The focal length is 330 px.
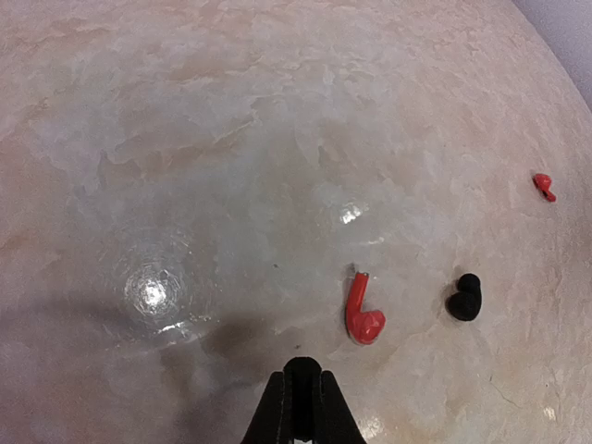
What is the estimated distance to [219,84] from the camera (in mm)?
164

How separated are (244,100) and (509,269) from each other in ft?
0.64

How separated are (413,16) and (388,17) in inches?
1.49

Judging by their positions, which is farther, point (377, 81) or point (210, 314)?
point (377, 81)

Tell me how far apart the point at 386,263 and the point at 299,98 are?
0.333 feet

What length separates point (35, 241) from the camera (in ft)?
0.37

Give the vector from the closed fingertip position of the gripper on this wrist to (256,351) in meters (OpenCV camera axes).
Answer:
(-0.018, 0.003, 0.034)

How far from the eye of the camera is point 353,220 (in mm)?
161

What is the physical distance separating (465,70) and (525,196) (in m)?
0.12

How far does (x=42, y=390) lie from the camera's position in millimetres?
95

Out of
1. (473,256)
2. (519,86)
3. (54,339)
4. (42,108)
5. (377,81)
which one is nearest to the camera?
(54,339)

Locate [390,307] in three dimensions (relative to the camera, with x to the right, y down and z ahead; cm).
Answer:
(4.6, 4.1, 15.2)

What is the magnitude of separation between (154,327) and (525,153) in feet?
0.99

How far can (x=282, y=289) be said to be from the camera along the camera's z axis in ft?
0.46

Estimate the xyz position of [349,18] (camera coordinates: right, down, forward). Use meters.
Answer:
(0.041, -0.159, 0.219)

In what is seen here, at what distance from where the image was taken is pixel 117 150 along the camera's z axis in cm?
13.7

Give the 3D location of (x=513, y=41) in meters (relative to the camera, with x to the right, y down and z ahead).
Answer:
(0.292, -0.245, 0.325)

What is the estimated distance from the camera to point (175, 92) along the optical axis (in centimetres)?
15.5

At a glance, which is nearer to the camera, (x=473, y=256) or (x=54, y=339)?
(x=54, y=339)

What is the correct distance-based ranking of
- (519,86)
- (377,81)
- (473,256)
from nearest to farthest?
1. (473,256)
2. (377,81)
3. (519,86)

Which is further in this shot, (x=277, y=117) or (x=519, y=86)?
(x=519, y=86)

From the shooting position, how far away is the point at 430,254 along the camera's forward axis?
168 millimetres

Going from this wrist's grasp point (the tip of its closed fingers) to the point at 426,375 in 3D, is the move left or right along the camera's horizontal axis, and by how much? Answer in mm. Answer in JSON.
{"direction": "right", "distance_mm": 65}

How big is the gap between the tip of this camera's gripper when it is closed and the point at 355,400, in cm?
5.5

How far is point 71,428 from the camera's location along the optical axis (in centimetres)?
9.4

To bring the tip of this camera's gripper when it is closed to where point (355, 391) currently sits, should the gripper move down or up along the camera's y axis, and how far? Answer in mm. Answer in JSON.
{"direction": "down", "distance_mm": 26}

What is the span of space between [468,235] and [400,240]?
0.175 ft
